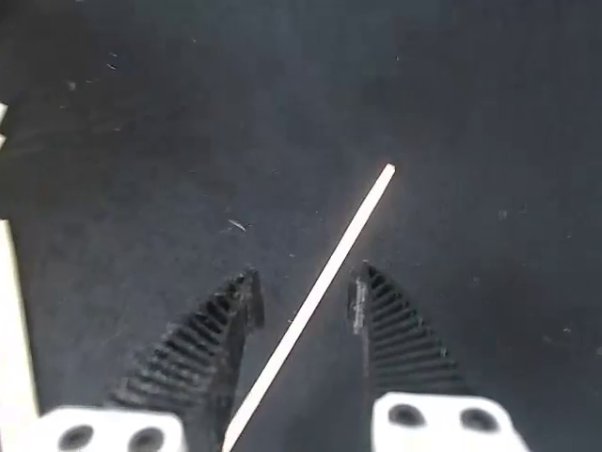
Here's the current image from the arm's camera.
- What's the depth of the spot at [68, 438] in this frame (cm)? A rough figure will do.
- Approx. 7 centimeters
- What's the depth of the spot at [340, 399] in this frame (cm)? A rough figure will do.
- Approx. 23 centimeters
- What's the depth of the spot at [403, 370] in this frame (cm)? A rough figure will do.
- Approx. 9 centimeters
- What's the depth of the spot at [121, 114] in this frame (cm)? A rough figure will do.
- Approx. 20 centimeters
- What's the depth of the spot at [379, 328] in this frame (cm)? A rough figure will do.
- Approx. 10 centimeters
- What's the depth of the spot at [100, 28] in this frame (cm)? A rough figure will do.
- Approx. 20 centimeters
